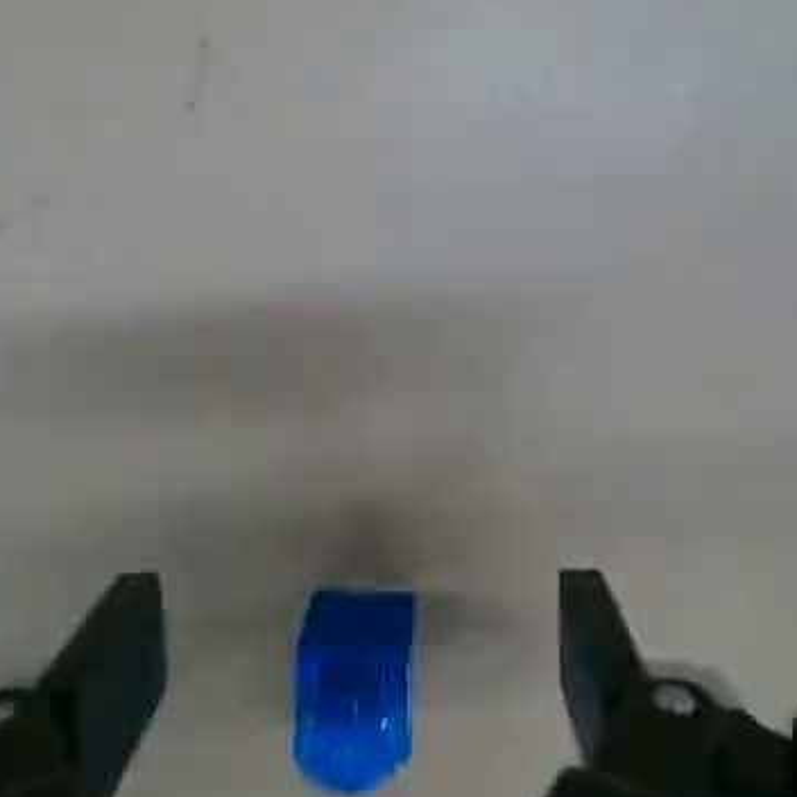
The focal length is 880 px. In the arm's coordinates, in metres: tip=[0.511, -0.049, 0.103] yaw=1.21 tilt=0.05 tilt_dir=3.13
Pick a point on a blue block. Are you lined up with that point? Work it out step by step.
Blue block: pixel (354, 646)
Spot straight below the gripper: (393, 453)
Error right in the picture ≈ -0.009 m
Error up in the picture ≈ -0.041 m
Picture right, in the arm's axes = (cos(yaw), sin(yaw)) = (cos(1.21), sin(1.21)) = (0.353, 0.936)
Picture up, in the arm's axes = (-sin(yaw), cos(yaw)) = (-0.936, 0.353)
Move = error right × picture right + error up × picture up = -0.009 × (0.353, 0.936) + (-0.041) × (-0.936, 0.353) = (0.035, -0.023) m
Goal = tip + move = (0.511, -0.049) + (0.035, -0.023) = (0.546, -0.072) m
Length of the move = √(0.035² + (-0.023)²) = 0.042 m
Lined up (within 0.02 m)? 0.042 ≥ 0.02, so no
